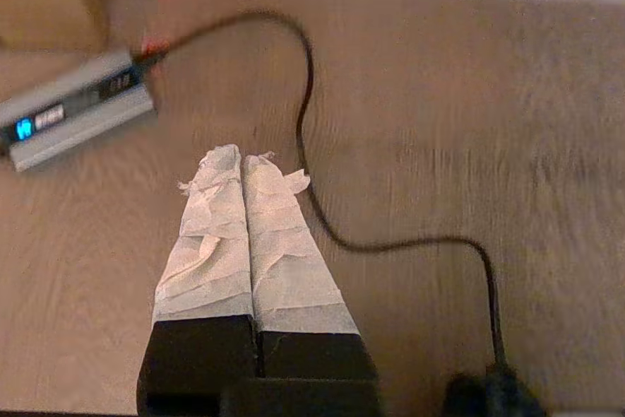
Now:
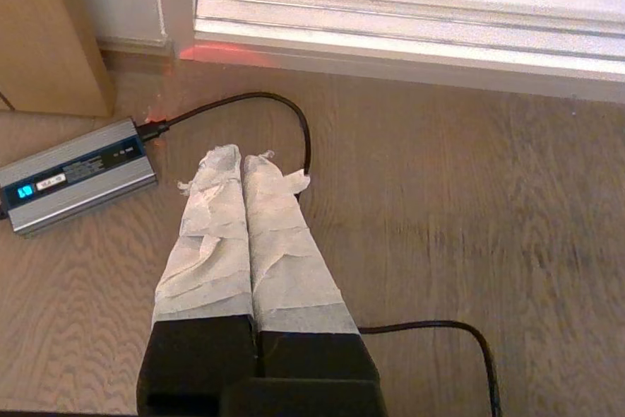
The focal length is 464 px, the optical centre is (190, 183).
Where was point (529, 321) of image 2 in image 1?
[531, 234]
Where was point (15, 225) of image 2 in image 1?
[17, 162]
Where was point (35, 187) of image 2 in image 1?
[33, 123]
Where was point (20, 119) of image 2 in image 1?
[12, 54]
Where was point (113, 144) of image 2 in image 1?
[110, 76]
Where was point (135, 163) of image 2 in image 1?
[132, 94]
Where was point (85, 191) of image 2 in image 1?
[84, 125]
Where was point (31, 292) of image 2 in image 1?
[40, 227]
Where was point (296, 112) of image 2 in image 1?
[298, 31]
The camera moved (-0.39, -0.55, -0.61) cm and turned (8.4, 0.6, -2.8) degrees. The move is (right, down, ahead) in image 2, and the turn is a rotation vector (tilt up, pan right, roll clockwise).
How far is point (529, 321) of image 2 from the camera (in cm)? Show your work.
Same point in image 1: (531, 234)
Lens distortion: small
Corrected for the turn = (531, 234) rotated by (-8.4, -0.6, 2.8) degrees = (529, 321)
Disparity in x = 529 - 529 = 0 px, too small to triangulate
Estimated depth: about 69.2 cm
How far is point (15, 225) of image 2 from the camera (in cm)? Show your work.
Same point in image 1: (17, 162)
Lens distortion: small
Corrected for the turn = (17, 162) rotated by (-8.4, -0.6, 2.8) degrees = (11, 222)
Disparity in x = 11 - 15 = -4 px, too small to triangulate
Estimated depth: about 68.3 cm
